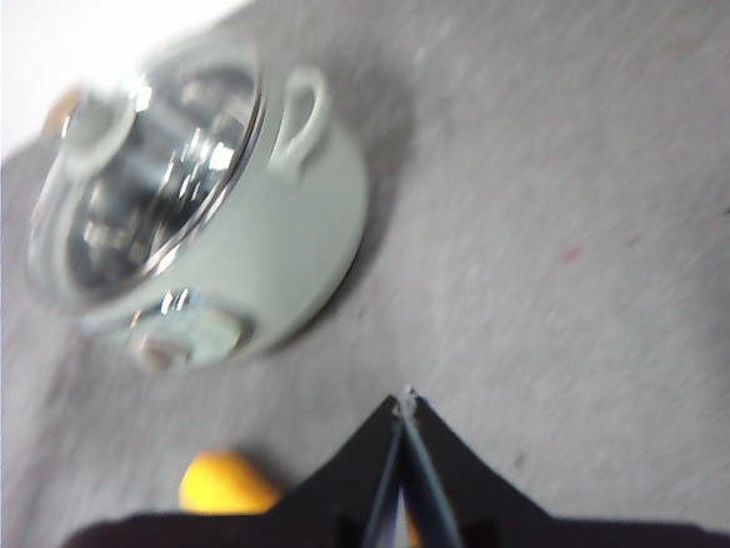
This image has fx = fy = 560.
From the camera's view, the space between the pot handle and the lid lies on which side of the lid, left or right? right
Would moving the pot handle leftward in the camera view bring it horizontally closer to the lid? yes
